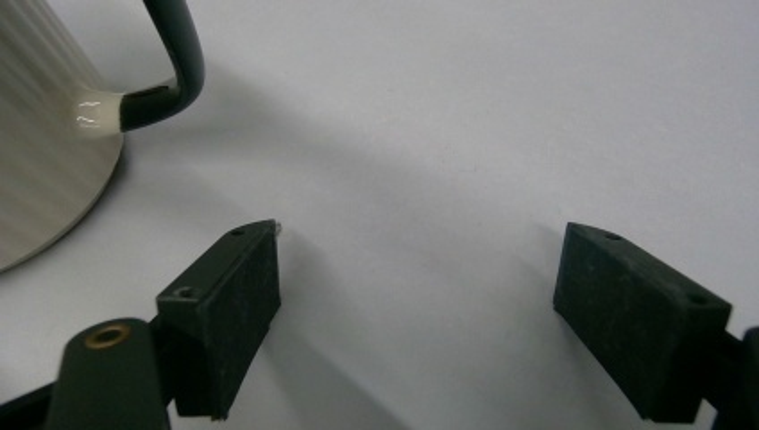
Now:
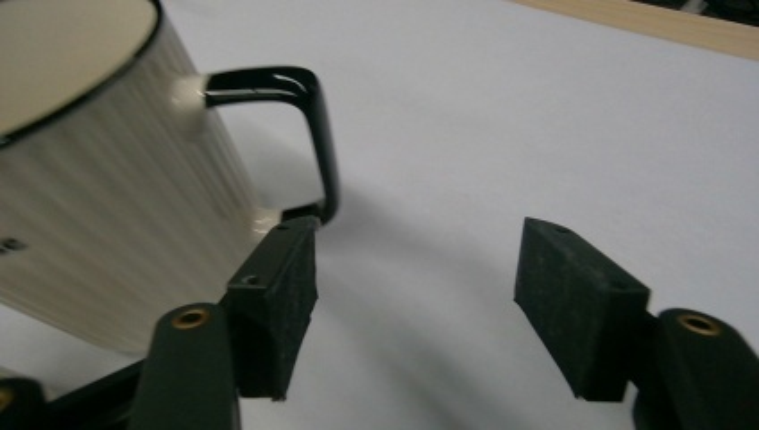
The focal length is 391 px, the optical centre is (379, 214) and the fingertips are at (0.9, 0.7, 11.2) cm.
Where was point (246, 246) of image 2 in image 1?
[69, 141]
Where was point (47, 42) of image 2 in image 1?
out of view
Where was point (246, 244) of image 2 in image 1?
[69, 139]
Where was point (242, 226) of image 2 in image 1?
[58, 114]
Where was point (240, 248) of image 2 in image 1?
[59, 145]
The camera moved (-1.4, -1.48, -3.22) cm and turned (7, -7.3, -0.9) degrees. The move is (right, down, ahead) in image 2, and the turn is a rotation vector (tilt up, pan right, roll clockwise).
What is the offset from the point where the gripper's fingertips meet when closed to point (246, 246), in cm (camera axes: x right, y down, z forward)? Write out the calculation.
Match in image 1: (69, 141)
Lens distortion: small
Corrected for the turn = (69, 141) rotated by (-7, 7.3, 0.9) degrees = (147, 190)
Shift in x = 147 - 246 = -99 px
Pixels from centre = 147 - 379 = -232 px
Depth = (focal length * move right - pixels from centre * move ahead) / shift = (391 * (-1.4) - (-232) * (-3.22)) / (-99) = (-547.4 - 747.04) / (-99) = -1294.44 / (-99) = 13.1 cm
Right of the camera = (x - centre x) * depth / focal length = (246 - 379) * 13.1 / 391 = -4.5 cm
Down from the camera = (y - centre y) * depth / focal length = (246 - 214) * 13.1 / 391 = 1.1 cm
Offset = (right, down, depth) - fingertips = (-4.5, 1.1, 13.1) - (0.9, 0.7, 11.2) = (-5.4, 0.4, 1.9) cm
If I closed now, would that point be between the fingertips? no
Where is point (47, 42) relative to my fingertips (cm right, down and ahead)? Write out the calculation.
Match in image 1: out of view, so can't triangulate
Estimated depth ≈ 12.7 cm
Right of the camera ≈ -10.9 cm
Down from the camera ≈ -5.7 cm
Offset = (right, down, depth) - fingertips = (-10.9, -5.7, 12.7) - (0.9, 0.7, 11.2) = (-11.8, -6.4, 1.5) cm
If I closed now, would that point be between the fingertips? no
